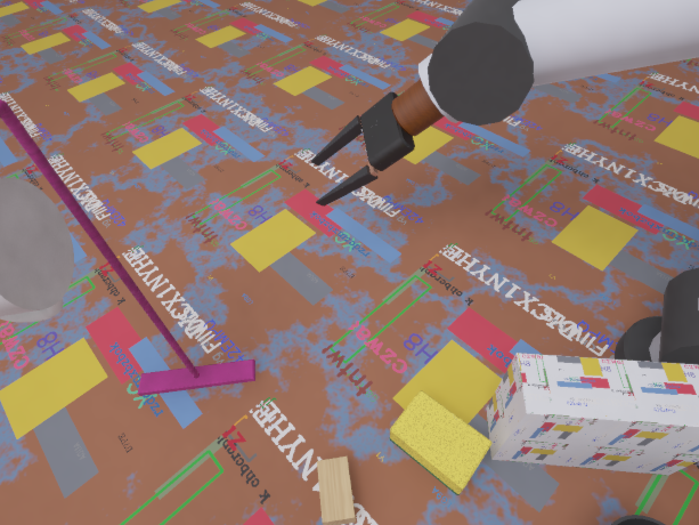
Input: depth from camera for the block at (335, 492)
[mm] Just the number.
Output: 483
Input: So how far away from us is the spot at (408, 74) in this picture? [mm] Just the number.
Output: 1126
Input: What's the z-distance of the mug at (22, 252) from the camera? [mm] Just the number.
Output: 282
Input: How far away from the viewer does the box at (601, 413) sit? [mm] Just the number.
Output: 404
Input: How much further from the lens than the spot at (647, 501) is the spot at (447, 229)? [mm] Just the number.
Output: 280
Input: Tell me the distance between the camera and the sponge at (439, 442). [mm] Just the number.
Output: 506
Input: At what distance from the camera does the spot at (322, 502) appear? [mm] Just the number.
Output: 477
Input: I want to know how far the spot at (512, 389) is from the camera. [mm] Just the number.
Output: 455
